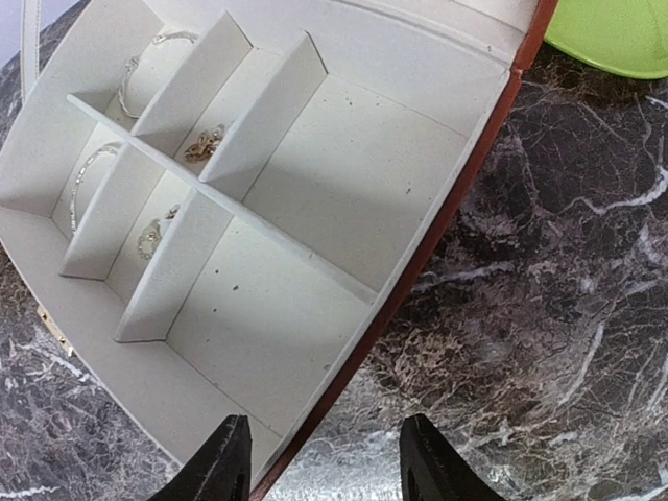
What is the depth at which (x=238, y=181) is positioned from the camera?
155 millimetres

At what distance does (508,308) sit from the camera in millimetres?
140

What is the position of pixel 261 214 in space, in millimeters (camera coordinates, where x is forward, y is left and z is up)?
(166, 30, 17)

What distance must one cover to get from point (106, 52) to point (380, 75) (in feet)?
0.570

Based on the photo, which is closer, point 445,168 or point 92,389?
point 445,168

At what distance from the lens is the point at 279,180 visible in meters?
0.165

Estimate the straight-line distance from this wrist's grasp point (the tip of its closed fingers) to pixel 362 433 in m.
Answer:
0.065

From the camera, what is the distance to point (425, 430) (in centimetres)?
7.9

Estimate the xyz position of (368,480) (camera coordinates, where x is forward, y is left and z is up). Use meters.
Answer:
(0.144, -0.021, -0.108)

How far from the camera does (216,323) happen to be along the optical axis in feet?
0.536

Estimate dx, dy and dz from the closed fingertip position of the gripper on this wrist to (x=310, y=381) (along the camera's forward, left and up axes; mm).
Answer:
(59, 7, -6)

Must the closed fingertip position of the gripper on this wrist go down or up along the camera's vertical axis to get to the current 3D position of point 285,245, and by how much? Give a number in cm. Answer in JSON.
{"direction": "up", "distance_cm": 5.4}

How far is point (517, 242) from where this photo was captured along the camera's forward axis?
142 mm

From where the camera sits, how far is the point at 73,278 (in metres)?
0.160

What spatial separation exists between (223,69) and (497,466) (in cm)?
24.1

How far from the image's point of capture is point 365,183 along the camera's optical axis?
0.157 meters

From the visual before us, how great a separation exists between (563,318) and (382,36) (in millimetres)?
139

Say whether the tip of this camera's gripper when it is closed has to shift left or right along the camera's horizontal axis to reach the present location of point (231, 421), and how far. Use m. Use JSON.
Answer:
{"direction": "left", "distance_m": 0.025}

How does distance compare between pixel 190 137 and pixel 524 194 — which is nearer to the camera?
pixel 524 194

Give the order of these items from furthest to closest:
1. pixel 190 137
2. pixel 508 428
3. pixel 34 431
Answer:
pixel 34 431
pixel 190 137
pixel 508 428

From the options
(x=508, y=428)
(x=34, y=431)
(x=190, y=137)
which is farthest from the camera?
(x=34, y=431)

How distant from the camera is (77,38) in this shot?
0.493 ft

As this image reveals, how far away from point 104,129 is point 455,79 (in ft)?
0.700

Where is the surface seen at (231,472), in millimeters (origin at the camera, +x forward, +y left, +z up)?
(69, 21, -50)

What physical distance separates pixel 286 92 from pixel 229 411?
0.145 m

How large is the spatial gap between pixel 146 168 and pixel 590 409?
0.251 meters

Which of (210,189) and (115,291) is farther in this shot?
(115,291)
